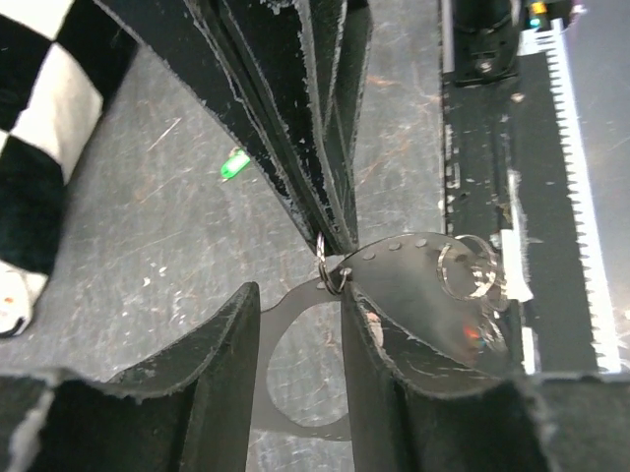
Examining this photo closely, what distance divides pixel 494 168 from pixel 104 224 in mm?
499

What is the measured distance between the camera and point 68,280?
0.56m

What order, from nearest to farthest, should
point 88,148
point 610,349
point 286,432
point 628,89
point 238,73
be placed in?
point 238,73, point 610,349, point 286,432, point 628,89, point 88,148

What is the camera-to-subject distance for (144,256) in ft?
1.76

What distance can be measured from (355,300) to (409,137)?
405 millimetres

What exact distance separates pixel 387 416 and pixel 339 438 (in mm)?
349

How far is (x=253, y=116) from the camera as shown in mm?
101

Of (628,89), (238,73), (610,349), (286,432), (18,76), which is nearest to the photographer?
(238,73)

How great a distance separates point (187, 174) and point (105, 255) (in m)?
0.15

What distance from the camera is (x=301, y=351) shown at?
42.5 centimetres

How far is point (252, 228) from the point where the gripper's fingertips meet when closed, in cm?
36.2

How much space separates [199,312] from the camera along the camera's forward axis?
47.8 cm

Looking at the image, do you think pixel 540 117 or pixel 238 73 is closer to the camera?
pixel 238 73

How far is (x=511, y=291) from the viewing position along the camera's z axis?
388 mm

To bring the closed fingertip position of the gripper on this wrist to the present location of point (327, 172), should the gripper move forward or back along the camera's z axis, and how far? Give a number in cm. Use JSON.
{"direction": "back", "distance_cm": 3.7}

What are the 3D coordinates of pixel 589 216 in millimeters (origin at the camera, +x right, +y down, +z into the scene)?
(252, -18, 395)

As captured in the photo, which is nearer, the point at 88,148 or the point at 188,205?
the point at 188,205

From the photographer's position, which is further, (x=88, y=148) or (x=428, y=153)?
(x=88, y=148)

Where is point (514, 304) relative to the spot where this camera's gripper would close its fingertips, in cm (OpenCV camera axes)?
(18.4, 4.2, 23.4)

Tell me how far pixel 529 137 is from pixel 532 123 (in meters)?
0.02

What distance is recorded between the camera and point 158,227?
549 mm

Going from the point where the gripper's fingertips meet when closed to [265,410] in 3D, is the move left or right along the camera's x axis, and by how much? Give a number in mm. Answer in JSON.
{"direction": "left", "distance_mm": 43}

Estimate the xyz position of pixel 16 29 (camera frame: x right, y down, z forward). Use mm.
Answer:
(-387, -268, 535)

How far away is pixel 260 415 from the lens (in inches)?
16.16

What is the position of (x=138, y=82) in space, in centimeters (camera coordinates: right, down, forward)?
(-29.3, -25.5, 69.4)

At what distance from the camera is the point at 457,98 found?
1.618 feet

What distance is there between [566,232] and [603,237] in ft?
0.10
